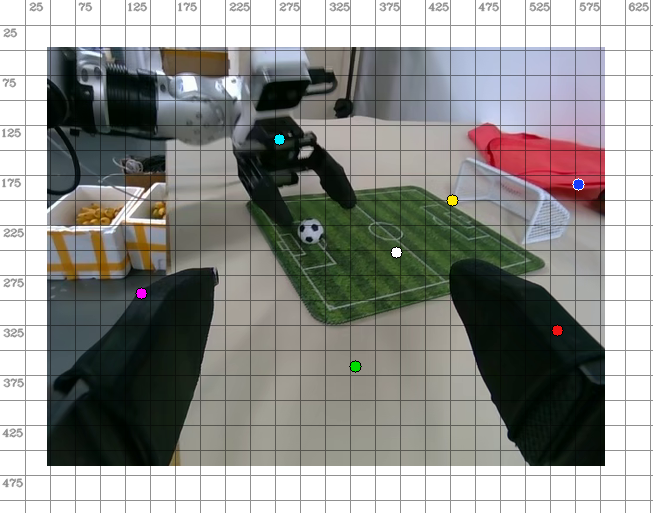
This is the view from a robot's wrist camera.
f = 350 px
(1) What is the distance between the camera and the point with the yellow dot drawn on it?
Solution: 442 mm
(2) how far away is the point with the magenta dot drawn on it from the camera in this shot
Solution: 75 mm
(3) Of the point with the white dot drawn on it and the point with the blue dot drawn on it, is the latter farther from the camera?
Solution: Yes
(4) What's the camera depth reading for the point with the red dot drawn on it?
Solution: 63 mm
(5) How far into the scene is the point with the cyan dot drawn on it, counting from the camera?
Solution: 315 mm
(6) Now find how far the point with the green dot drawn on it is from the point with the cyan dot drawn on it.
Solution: 213 mm
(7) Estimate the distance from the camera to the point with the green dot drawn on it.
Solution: 204 mm
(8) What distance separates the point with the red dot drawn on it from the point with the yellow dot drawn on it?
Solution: 409 mm
